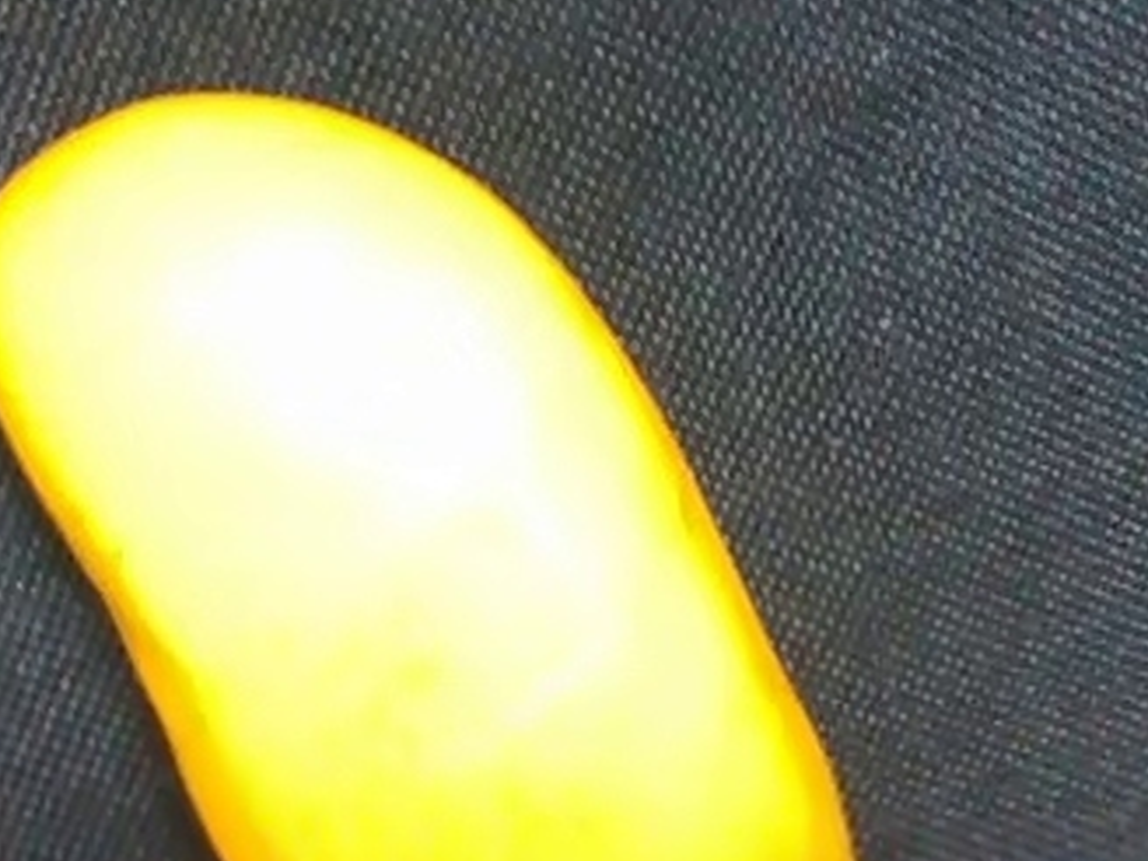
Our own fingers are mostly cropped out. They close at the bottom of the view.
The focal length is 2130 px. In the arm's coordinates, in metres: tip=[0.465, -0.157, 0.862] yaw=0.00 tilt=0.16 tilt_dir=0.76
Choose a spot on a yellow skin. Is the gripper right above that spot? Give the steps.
Yellow skin: at (358, 470)
Spot straight below the gripper: (349, 415)
Gap right in the picture: about 0.000 m
Gap up in the picture: about -0.005 m
Picture right, in the arm's axes = (cos(yaw), sin(yaw)) = (cos(0.00), sin(0.00)) = (1.000, 0.000)
Picture up, in the arm's axes = (-sin(yaw), cos(yaw)) = (0.000, 1.000)
Move = gap right * picture right + gap up * picture up = 0.000 * (1.000, 0.000) + (-0.005) * (0.000, 1.000) = (0.000, -0.005) m
Goal = tip + move = (0.465, -0.157) + (0.000, -0.005) = (0.465, -0.162) m
Length of the move = sqrt(0.000^2 + (-0.005)^2) = 0.005 m
Lined up (within 0.02 m)? 0.005 < 0.02, so yes
